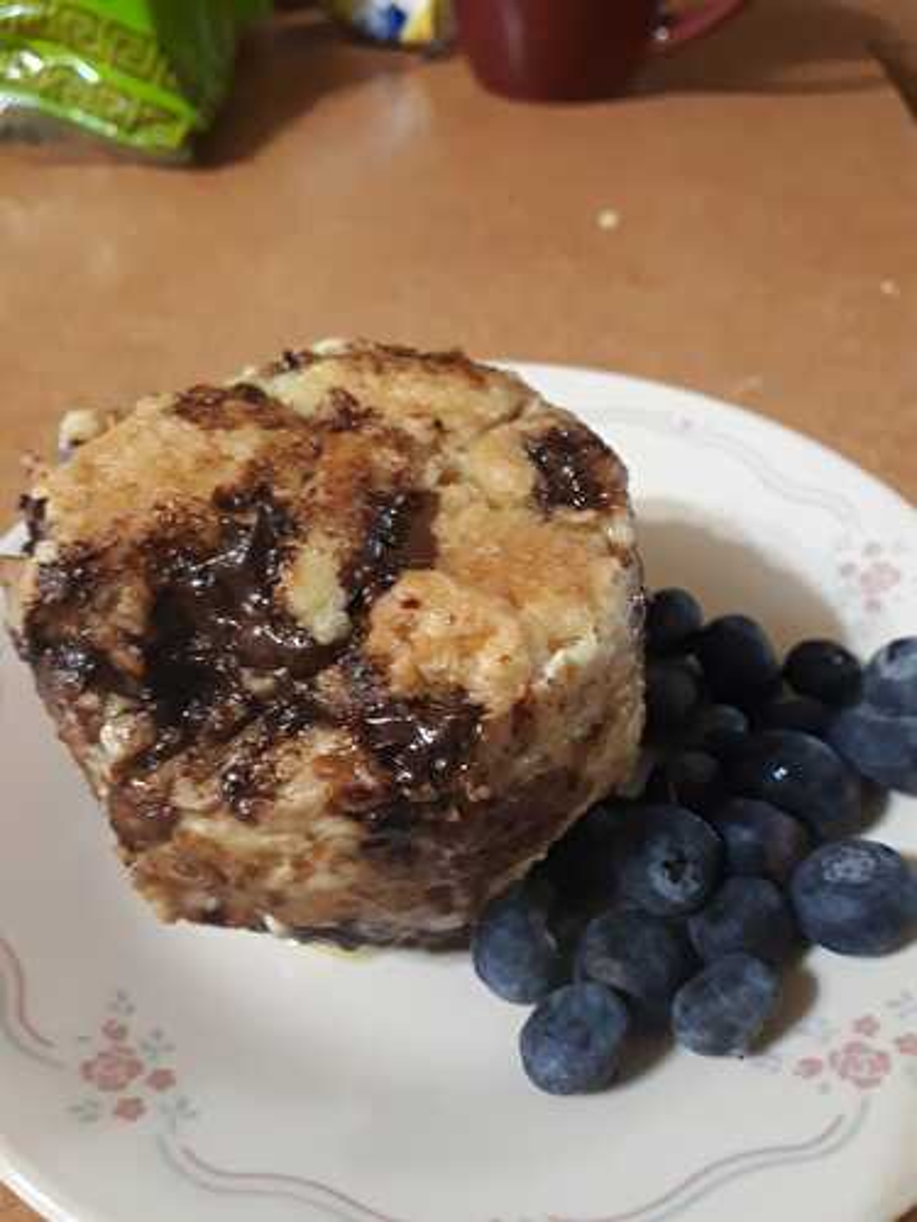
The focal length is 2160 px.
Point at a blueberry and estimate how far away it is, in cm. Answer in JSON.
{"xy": [798, 780], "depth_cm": 27.7}
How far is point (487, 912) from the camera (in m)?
0.268
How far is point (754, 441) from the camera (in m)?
0.322
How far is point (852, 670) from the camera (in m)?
0.294
